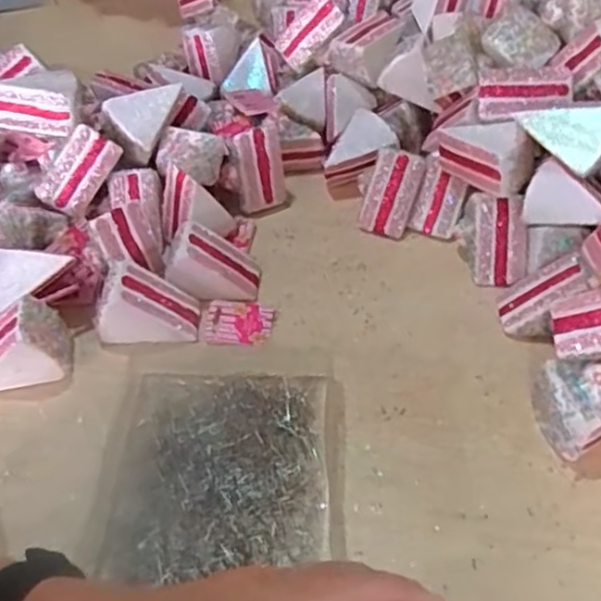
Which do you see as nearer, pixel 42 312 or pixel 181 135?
pixel 42 312

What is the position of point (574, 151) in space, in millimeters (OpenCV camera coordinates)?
(257, -140, 624)

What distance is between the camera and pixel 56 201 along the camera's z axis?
0.698 m

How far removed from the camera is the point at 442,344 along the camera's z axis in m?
0.635

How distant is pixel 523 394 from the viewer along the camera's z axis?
0.595 meters

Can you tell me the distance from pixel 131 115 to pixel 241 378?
1.040 feet

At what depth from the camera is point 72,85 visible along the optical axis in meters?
0.704

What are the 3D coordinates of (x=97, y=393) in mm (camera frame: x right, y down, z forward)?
(-183, 83, 606)

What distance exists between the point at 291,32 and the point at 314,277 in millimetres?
365

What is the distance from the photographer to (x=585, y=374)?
535 mm

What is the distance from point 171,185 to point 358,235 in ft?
0.694

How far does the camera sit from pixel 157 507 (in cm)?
52.5

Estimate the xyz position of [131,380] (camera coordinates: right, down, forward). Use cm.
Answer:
(-15.4, 7.2, 61.2)

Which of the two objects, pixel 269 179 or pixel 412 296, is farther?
pixel 269 179

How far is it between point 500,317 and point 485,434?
5.12 inches

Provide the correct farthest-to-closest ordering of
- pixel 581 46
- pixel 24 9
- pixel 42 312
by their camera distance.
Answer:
pixel 24 9 → pixel 581 46 → pixel 42 312

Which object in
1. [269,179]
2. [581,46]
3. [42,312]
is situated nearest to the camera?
[42,312]

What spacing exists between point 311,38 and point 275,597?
29.12 inches

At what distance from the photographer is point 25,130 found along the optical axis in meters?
0.723

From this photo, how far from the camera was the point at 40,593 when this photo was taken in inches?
11.88

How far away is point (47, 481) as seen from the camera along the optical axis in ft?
1.803

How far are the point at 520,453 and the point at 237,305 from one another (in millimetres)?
290

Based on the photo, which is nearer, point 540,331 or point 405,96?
point 540,331
